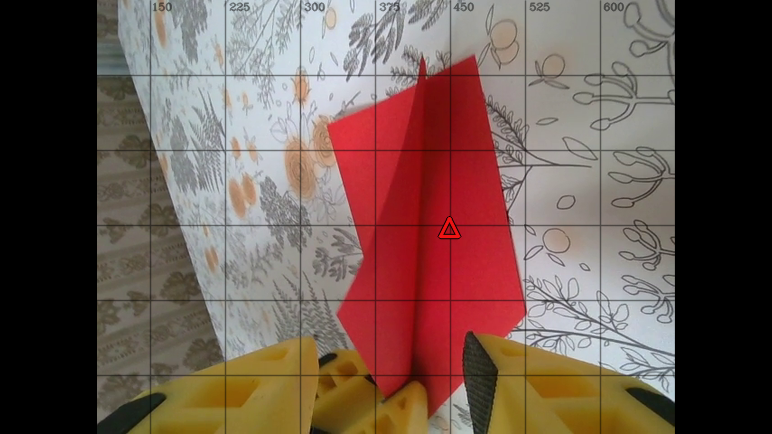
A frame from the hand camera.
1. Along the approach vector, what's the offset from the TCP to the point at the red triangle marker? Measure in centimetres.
6.2 cm
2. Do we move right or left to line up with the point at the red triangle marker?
right
